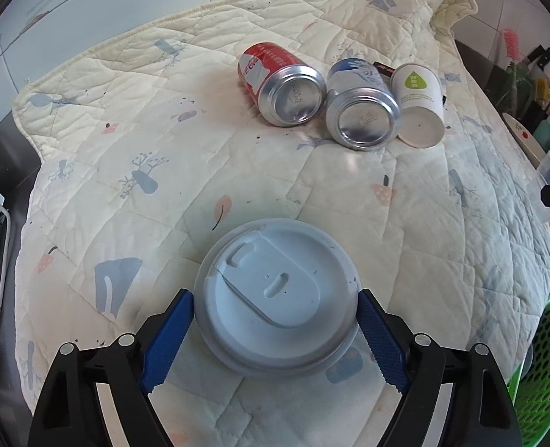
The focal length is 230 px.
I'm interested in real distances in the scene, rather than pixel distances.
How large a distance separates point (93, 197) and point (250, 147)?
158 mm

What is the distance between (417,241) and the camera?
0.149 m

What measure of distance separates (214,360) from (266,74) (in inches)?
8.44

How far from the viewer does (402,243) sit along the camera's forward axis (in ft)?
0.486

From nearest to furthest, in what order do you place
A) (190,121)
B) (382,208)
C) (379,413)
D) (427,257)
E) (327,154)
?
(379,413) → (427,257) → (382,208) → (327,154) → (190,121)

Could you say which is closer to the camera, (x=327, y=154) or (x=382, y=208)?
(x=382, y=208)

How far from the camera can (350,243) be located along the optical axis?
0.149m

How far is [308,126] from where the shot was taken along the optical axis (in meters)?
0.212

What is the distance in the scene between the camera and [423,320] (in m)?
0.119

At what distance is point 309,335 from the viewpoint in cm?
9.9

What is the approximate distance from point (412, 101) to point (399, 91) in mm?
26

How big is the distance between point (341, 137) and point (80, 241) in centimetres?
24.2

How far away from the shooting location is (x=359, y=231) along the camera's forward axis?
15.3cm

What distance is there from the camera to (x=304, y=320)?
102 mm

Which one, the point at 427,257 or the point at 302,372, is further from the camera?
the point at 427,257

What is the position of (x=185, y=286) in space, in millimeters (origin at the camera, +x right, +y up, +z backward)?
(-55, -38, -133)

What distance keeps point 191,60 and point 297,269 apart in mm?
305

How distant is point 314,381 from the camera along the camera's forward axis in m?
0.104

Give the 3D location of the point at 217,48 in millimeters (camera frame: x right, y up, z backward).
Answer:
(-79, 244, -251)

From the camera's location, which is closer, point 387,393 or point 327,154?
point 387,393

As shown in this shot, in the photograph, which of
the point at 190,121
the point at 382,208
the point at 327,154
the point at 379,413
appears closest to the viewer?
the point at 379,413

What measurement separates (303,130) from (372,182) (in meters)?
0.083

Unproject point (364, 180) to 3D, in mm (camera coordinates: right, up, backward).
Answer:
(72, 35, -177)
